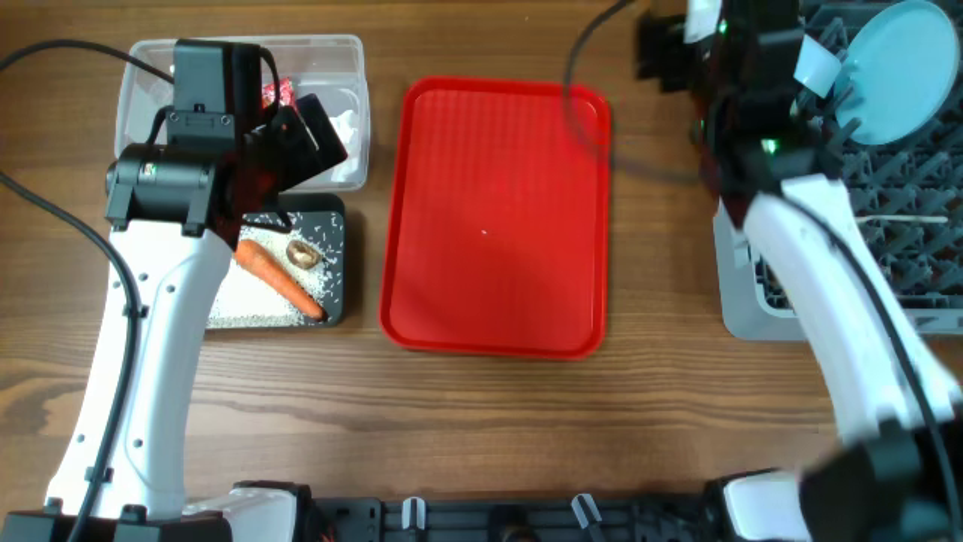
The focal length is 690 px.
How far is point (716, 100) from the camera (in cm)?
57.1
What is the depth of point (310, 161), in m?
0.62
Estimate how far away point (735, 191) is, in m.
0.54
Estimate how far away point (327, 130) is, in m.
0.64
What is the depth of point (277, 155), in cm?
58.9
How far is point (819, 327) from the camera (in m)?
0.47
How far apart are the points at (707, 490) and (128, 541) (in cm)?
56.6
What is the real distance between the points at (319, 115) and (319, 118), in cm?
0.7
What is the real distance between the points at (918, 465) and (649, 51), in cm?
42.1
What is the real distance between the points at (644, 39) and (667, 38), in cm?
2.9
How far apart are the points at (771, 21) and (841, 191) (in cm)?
13.4
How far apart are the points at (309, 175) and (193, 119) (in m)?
0.14
